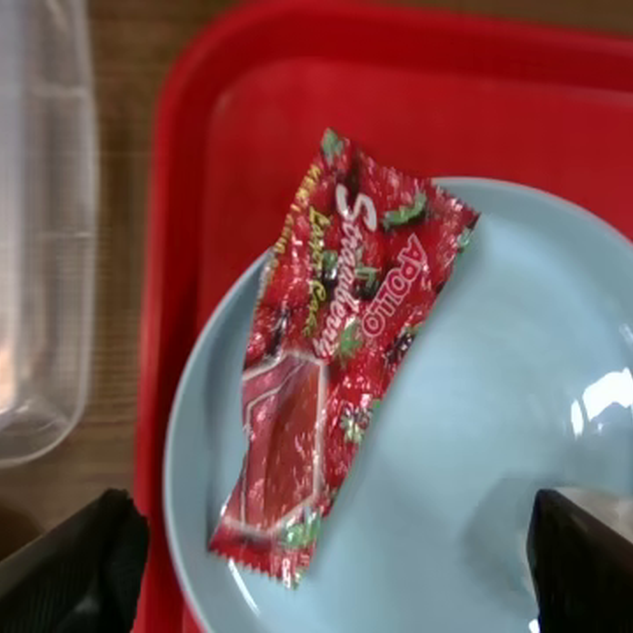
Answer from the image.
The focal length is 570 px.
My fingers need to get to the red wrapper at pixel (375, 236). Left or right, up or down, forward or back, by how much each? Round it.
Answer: 0 inches to the right, then 1 inch up, then 4 inches forward
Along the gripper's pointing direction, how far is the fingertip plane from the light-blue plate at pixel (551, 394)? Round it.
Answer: 4 inches
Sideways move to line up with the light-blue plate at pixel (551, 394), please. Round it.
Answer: 3 inches to the right
